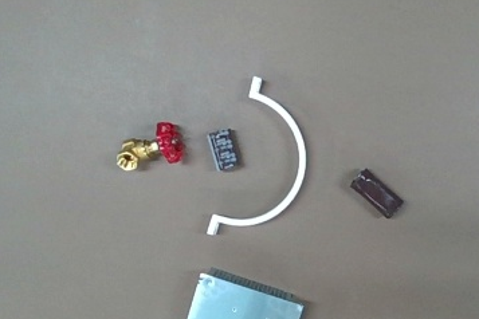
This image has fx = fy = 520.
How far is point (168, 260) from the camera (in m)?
0.664
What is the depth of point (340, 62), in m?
0.626
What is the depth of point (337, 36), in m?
0.623
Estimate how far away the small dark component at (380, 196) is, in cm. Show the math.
Actual size ≈ 6.1 cm
Edges: (357, 176), (396, 210)
Apparent size = √((396 − 357)² + (210 − 176)²) = 52 px
Distance = focal length × actual size ÷ apparent size = 520 × 6.1 ÷ 52 = 61.0 cm
